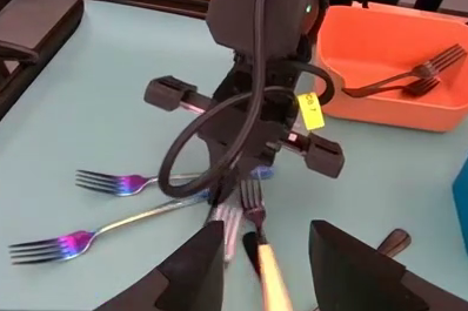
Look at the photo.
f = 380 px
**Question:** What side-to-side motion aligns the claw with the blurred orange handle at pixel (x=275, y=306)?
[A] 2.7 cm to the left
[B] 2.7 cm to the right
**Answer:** [B]

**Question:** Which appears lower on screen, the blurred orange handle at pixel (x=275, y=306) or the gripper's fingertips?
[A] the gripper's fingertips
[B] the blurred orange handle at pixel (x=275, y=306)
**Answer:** [B]

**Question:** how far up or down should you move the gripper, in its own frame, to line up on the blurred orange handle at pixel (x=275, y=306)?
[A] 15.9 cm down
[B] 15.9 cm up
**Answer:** [A]

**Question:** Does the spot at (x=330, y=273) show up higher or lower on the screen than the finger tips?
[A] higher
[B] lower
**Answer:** [B]

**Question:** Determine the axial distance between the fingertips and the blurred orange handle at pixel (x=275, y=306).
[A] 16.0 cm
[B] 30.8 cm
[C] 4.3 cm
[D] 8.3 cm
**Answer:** [A]

